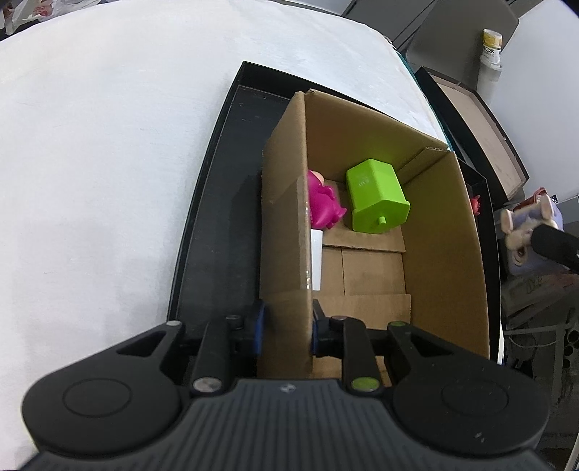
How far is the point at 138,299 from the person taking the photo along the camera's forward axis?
0.181 meters

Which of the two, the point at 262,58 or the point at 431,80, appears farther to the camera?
the point at 431,80

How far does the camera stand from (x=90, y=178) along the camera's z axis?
186 mm

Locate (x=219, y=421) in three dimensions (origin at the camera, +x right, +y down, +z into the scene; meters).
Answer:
(-0.014, 0.038, 0.046)

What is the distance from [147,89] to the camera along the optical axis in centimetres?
22.6

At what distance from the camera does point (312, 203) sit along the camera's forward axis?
0.697 ft

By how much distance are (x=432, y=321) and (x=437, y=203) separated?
105 millimetres

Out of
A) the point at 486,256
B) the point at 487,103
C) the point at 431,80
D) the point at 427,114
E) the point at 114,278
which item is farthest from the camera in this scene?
the point at 487,103

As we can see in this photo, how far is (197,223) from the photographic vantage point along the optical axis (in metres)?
0.213

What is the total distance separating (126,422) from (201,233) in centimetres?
18.1

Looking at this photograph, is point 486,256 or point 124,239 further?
point 486,256

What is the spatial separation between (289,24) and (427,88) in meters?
0.343

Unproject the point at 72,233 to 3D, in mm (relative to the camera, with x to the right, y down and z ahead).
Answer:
(-176, -6, 171)

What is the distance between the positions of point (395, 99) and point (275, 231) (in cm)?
36.0

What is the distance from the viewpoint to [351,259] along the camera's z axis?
0.784ft

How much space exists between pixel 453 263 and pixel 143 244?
25.2 centimetres

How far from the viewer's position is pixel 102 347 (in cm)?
15.9

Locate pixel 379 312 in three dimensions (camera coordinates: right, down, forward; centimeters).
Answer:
(8.3, 6.3, 22.3)

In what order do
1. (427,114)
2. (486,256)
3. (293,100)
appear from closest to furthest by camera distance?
(293,100), (486,256), (427,114)

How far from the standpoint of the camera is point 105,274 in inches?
6.89

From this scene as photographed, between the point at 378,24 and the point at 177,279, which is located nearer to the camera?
the point at 177,279

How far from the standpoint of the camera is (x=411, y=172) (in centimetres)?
23.3

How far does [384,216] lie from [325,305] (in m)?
0.094
